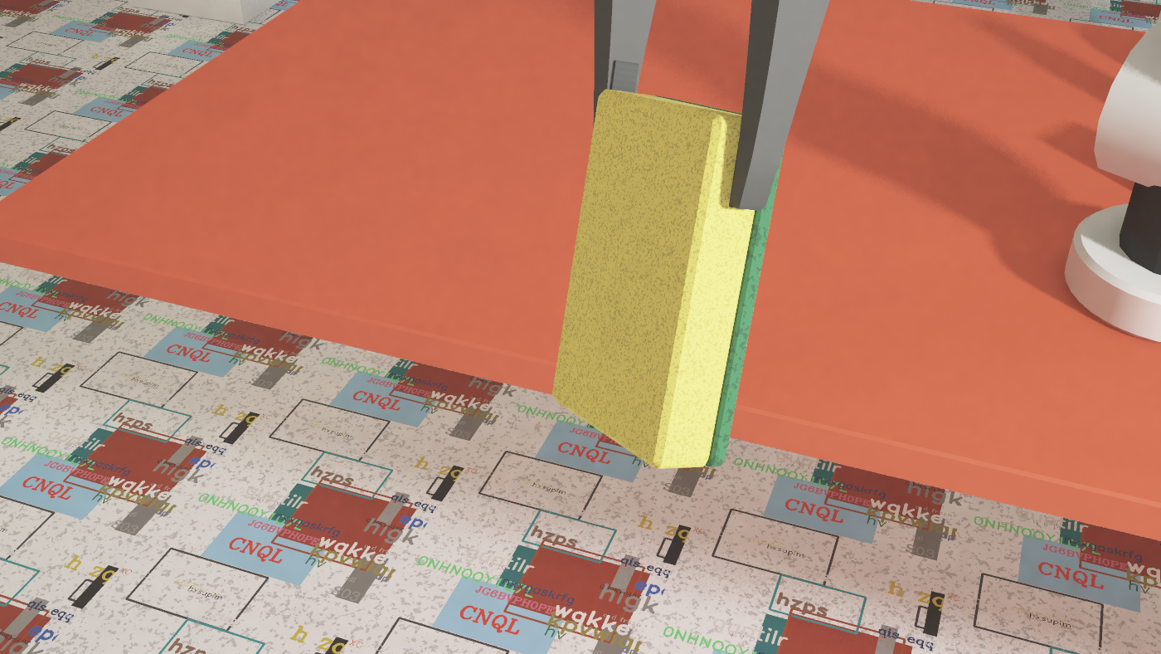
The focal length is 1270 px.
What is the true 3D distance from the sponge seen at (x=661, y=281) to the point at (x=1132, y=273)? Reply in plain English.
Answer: The distance is about 544mm.
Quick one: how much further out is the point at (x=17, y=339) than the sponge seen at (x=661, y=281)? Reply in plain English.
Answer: by 1607mm
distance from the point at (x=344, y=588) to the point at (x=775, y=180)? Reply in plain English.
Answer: Roughly 1297mm in a straight line.
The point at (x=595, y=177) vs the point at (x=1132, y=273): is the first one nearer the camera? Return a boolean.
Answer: true
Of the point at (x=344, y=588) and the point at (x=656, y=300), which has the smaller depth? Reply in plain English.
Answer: Looks like the point at (x=656, y=300).
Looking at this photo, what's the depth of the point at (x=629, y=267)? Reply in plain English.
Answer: It's roughly 417mm from the lens.
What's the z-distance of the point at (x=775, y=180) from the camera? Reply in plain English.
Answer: Approximately 393mm.
